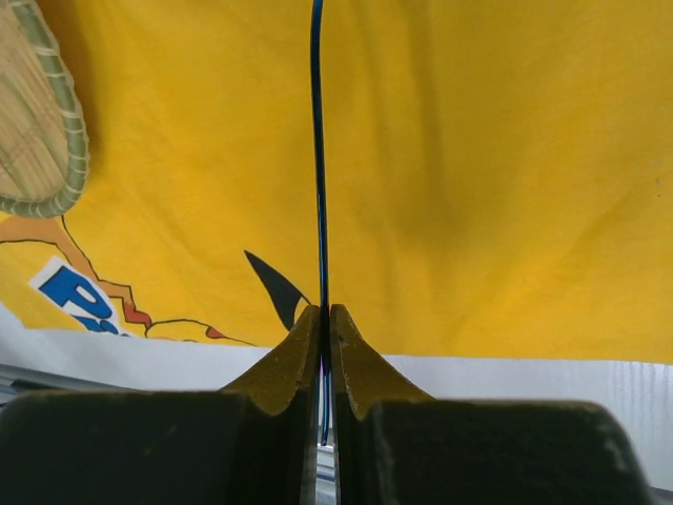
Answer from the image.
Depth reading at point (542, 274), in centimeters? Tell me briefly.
Approximately 15.0cm.
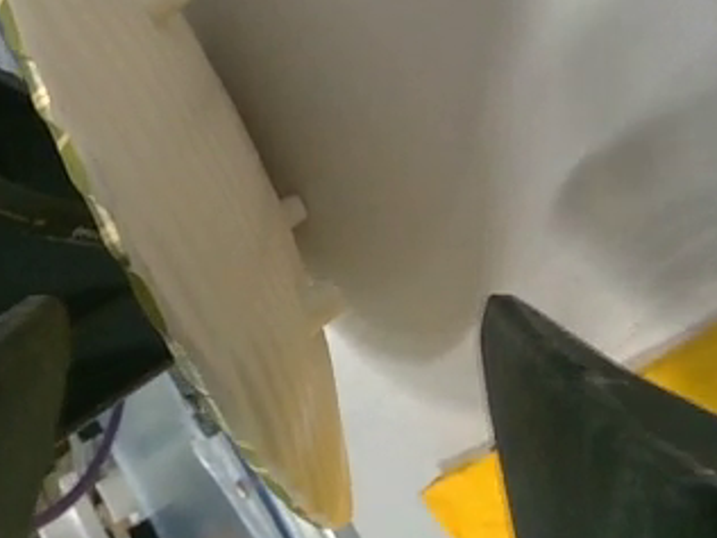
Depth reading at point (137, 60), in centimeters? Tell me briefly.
Approximately 14.7cm.
